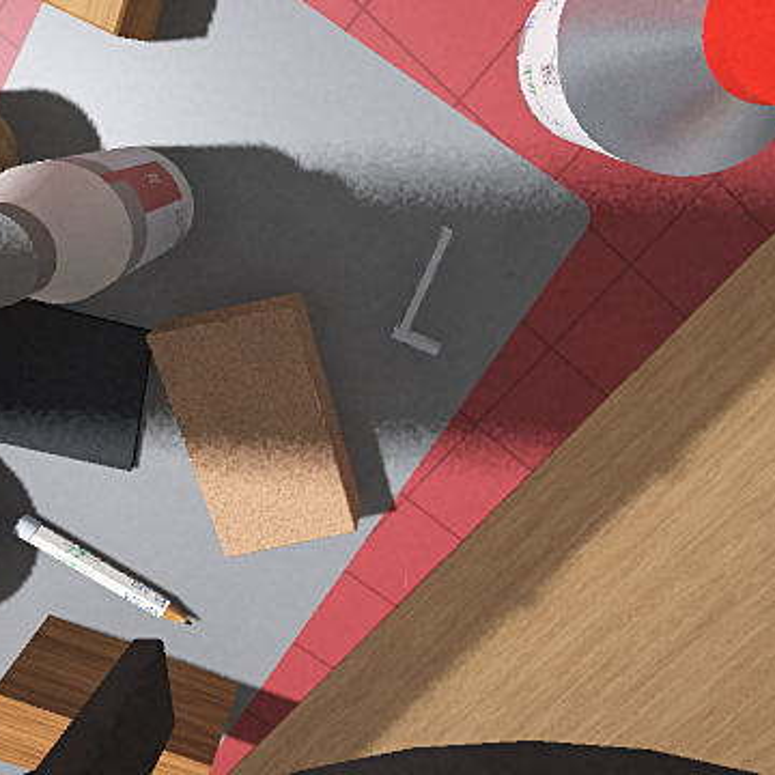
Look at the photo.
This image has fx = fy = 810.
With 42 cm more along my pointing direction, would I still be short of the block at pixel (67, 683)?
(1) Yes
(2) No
(2)
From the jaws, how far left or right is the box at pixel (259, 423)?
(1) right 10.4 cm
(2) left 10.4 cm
(2)
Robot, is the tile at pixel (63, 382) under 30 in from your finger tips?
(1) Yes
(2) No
(1)
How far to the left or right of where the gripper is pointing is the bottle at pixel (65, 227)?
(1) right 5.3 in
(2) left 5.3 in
(2)
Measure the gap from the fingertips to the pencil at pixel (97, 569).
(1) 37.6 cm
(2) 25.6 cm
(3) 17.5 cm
(1)
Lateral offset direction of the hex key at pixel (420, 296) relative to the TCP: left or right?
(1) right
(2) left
(2)
